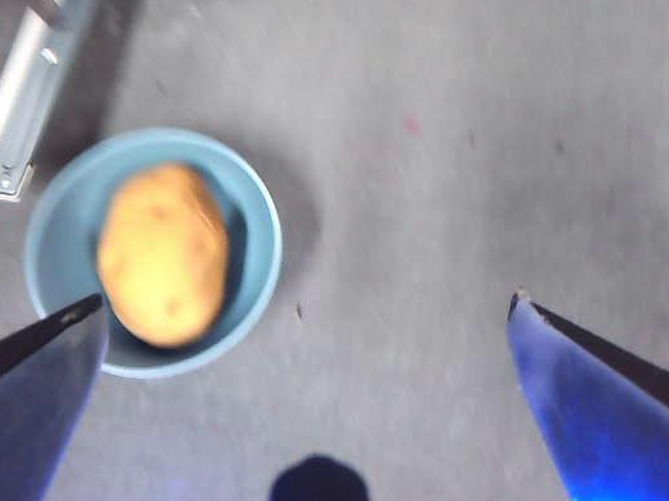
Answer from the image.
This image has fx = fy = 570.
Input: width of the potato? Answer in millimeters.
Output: Around 64mm
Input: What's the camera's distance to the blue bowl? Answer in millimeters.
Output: Around 300mm
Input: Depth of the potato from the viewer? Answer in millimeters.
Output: Around 282mm
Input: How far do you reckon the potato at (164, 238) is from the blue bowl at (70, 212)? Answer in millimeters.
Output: Around 57mm
